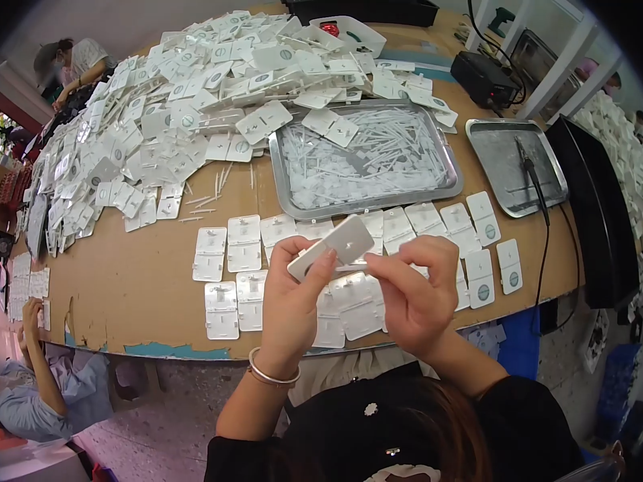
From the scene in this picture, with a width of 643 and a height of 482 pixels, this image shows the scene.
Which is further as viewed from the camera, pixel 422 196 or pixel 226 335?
pixel 422 196

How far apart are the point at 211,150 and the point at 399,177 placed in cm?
32.3

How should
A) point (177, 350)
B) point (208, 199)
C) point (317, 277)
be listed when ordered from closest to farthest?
1. point (317, 277)
2. point (177, 350)
3. point (208, 199)

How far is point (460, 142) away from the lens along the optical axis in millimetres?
408

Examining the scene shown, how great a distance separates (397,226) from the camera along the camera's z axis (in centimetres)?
35.9

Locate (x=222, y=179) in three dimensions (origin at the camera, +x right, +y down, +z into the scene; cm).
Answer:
(-17.0, -11.0, 39.5)

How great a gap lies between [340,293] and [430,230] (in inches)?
6.76

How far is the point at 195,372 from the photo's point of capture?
1.032 metres

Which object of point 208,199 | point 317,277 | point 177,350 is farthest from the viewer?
point 208,199

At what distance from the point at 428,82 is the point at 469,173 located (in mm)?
247

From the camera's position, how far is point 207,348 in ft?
1.050

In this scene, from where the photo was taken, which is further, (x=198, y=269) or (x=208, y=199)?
(x=208, y=199)

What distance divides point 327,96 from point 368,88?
0.099 meters

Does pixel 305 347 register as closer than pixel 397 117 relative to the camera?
Yes

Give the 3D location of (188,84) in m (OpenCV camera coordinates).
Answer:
(-0.269, -0.338, 0.382)

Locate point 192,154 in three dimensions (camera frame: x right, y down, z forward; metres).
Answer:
(-0.232, -0.164, 0.388)

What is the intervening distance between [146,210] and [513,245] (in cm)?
66.8

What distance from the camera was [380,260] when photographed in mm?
180

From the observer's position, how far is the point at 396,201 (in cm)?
35.5

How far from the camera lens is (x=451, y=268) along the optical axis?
0.562 ft

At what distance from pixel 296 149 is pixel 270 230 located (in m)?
0.143

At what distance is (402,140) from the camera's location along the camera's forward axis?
15.54 inches

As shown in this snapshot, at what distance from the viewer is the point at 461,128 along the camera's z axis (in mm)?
417
